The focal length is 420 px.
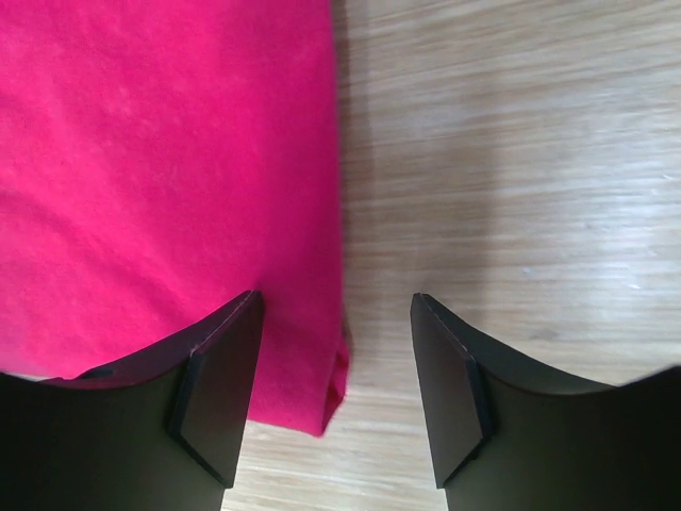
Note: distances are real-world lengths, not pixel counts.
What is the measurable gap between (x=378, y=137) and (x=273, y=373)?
9.2cm

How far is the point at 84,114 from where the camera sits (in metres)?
0.144

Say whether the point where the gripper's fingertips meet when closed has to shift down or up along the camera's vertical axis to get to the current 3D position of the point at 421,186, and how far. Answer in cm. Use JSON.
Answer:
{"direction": "up", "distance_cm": 4.1}

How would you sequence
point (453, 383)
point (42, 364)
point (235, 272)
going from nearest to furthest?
point (453, 383), point (235, 272), point (42, 364)

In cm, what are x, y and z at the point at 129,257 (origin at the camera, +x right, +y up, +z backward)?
(-8.2, -0.1, -15.9)

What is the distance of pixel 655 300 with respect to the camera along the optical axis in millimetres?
128

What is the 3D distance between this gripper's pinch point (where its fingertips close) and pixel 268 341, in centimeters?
2.8

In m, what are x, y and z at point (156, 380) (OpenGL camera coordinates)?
(-0.031, -0.021, -0.069)

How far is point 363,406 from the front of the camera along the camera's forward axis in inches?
6.87

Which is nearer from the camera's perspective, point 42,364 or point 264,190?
point 264,190

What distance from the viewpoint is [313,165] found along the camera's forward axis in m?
0.132

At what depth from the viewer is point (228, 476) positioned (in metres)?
0.108

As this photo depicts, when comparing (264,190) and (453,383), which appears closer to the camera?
(453,383)

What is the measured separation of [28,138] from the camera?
0.157 meters

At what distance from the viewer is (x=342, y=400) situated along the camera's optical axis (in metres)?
0.165

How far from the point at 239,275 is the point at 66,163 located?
79 mm

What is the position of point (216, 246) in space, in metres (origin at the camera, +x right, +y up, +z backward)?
(-0.044, 0.003, -0.147)

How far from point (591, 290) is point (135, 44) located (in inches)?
6.57

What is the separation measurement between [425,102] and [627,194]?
66 mm

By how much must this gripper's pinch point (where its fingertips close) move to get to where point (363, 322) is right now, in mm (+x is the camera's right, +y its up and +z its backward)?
(11, -8, -12)

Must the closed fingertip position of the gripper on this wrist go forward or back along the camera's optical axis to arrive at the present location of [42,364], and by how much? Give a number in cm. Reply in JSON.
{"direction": "forward", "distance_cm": 4.2}

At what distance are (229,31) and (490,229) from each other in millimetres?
102

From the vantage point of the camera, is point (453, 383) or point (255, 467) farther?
point (255, 467)

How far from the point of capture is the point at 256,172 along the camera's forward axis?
5.38 inches

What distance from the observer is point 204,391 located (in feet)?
0.292

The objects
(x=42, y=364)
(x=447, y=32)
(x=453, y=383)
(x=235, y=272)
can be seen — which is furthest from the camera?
(x=42, y=364)

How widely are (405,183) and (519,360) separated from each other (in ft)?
0.234
